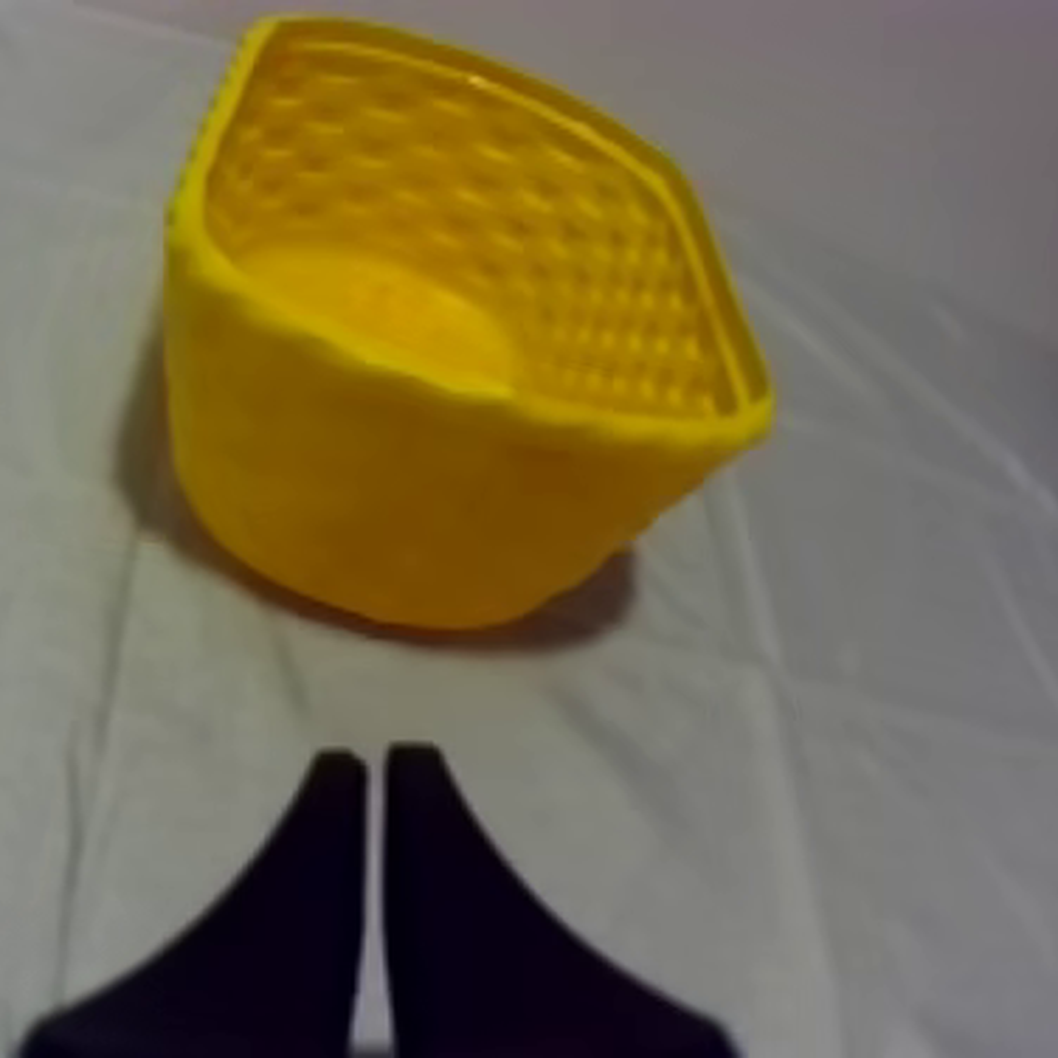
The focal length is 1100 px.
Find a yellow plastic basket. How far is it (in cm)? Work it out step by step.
Pixel: (530, 440)
Edge pixels: (170, 237), (724, 458)
Span in pixels = √((724 - 170)² + (458 - 237)²) = 596 px
Physical span ≈ 14.8 cm
Distance = focal length · physical span / span in pixels = 1100 · 14.8 / 596 = 27.3 cm
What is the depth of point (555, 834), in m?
0.301
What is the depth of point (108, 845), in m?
0.250
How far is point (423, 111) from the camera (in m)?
0.394
